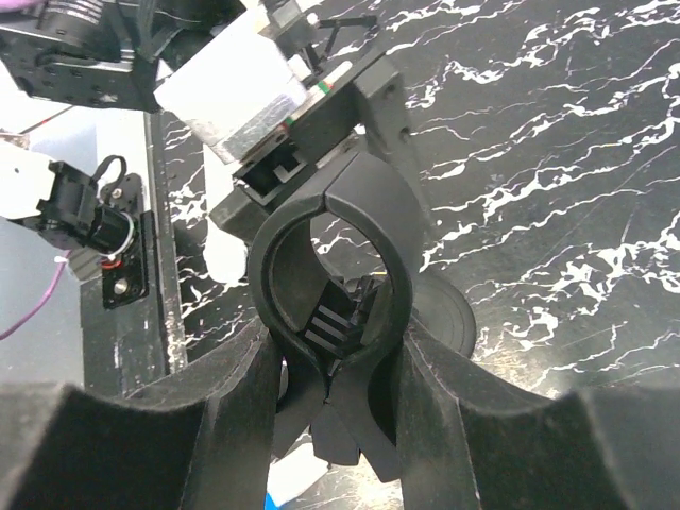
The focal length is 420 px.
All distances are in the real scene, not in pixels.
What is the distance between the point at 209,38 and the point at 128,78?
53mm

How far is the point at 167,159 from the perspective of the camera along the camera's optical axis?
60.7 centimetres

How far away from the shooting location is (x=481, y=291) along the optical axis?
1.337 ft

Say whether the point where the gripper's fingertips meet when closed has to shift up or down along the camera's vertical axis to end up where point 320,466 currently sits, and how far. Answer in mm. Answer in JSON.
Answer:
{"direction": "down", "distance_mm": 177}

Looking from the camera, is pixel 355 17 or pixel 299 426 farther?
pixel 355 17

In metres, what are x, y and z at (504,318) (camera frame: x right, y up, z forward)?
(0.155, -0.056, 0.393)

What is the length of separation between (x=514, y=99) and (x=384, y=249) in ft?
1.453

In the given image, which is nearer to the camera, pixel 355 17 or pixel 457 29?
pixel 457 29

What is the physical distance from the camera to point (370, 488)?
1.263 feet

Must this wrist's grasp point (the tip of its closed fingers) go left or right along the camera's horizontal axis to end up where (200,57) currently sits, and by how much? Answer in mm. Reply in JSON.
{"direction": "left", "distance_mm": 49}

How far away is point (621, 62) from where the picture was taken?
43.4cm

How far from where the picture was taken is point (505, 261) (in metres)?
0.409

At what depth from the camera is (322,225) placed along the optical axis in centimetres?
48.8

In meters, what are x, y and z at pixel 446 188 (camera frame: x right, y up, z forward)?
(0.115, 0.077, 0.453)

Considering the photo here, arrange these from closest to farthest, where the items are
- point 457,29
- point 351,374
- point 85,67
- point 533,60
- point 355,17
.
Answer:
point 351,374
point 85,67
point 533,60
point 457,29
point 355,17

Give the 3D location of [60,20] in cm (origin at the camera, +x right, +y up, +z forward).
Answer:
(-14.8, 12.6, 21.7)

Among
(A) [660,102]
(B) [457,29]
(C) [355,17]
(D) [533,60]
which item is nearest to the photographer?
(A) [660,102]

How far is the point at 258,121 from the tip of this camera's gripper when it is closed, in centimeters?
7.8

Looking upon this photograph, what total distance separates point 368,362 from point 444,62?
1.598 feet

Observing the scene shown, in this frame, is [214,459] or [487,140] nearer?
[214,459]

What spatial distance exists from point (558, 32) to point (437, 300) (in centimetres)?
33.8

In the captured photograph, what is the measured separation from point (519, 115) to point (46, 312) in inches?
26.54

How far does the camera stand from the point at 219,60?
14.4 centimetres

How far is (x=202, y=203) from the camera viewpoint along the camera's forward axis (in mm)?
559

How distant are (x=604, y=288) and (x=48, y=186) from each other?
1.863 feet

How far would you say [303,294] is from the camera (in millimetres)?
131

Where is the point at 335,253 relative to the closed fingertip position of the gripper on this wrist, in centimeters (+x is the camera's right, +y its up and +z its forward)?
(-0.5, 2.6, 32.3)
